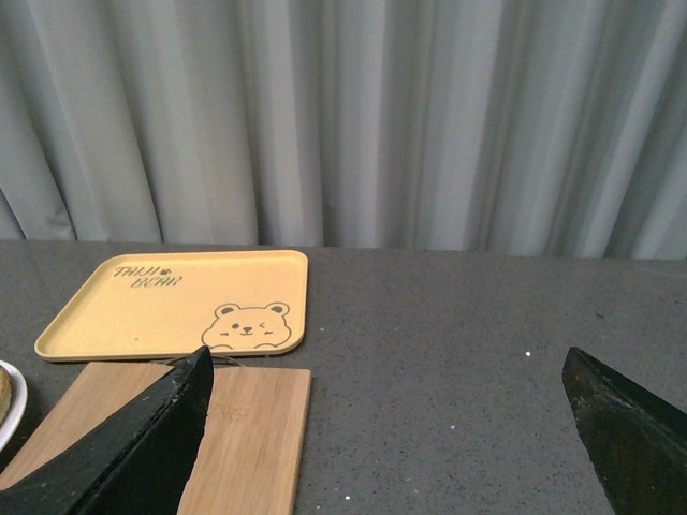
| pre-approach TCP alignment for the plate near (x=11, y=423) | left: 30.7 centimeters; down: 24.6 centimeters |
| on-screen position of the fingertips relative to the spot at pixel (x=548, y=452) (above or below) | above |
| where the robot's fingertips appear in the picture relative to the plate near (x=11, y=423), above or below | above |
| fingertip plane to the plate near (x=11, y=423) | 18.0 centimeters |
